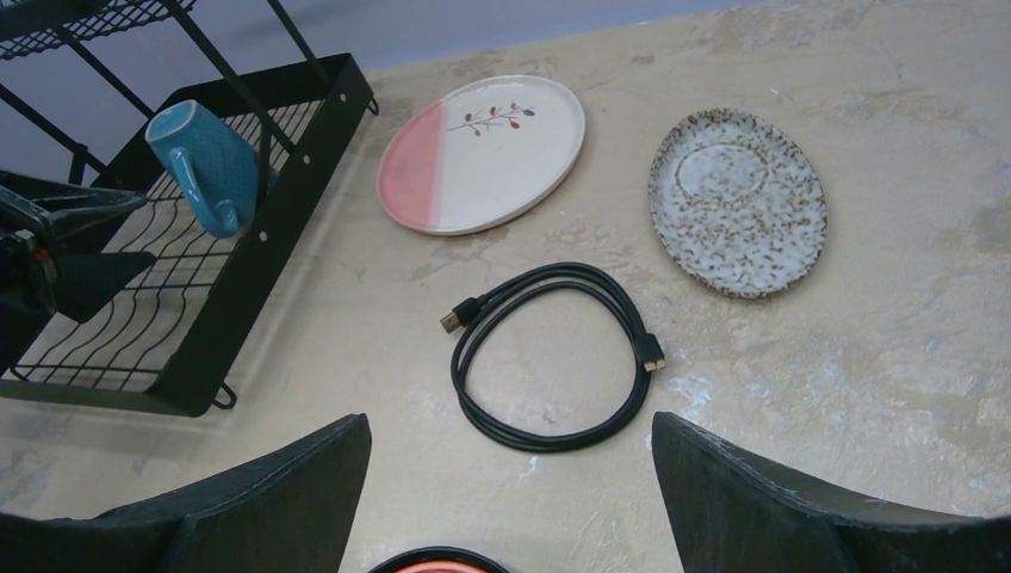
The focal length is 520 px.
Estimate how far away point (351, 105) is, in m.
0.563
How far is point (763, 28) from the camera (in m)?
0.483
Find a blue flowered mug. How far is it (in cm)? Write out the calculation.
Position in the image: (205, 154)
Edges: (180, 184), (246, 141)
Size in the image = sqrt((246 - 180)^2 + (184 - 141)^2) = 79 px
Real size ≈ 7.4 cm
Depth = focal length * real size / size in the image = 520 * 7.4 / 79 = 48.7 cm
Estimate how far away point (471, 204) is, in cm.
45.8
